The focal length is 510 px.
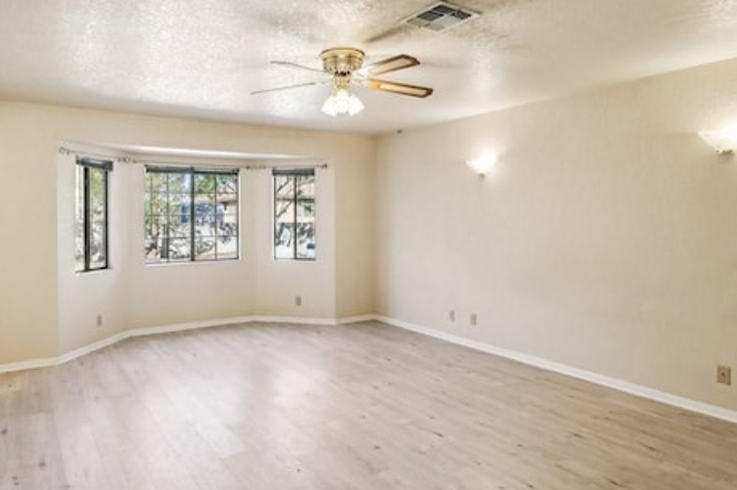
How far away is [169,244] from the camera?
6148 millimetres

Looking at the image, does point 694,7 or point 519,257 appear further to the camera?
point 519,257

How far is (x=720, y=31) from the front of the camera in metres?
3.19

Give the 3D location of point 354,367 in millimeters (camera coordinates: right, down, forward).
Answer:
(-147, 1147, 4906)

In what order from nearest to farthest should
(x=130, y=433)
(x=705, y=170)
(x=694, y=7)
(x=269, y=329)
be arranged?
(x=694, y=7)
(x=130, y=433)
(x=705, y=170)
(x=269, y=329)

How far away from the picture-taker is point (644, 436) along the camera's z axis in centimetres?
361

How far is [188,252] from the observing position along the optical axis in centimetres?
630

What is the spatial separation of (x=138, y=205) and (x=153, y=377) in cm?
229

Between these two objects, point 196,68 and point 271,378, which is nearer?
point 196,68

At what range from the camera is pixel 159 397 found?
3956mm

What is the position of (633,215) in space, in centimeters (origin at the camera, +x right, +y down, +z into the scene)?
(212, -25, 437)

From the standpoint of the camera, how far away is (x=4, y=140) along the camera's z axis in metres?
4.30

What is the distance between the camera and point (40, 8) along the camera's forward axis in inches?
94.5

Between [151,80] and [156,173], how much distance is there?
2.36 meters

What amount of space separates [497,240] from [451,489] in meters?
3.08

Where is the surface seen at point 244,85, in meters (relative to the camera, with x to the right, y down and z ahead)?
(-1.02, -1.31, 4.02)

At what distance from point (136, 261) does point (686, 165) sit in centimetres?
548

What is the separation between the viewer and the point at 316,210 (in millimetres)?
6736

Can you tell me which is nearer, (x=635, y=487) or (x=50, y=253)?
(x=635, y=487)

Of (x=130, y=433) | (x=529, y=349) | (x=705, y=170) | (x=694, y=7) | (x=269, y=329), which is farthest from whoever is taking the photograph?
(x=269, y=329)

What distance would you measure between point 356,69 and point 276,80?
866 millimetres

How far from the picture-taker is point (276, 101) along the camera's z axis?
459cm

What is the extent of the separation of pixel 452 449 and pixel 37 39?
358cm
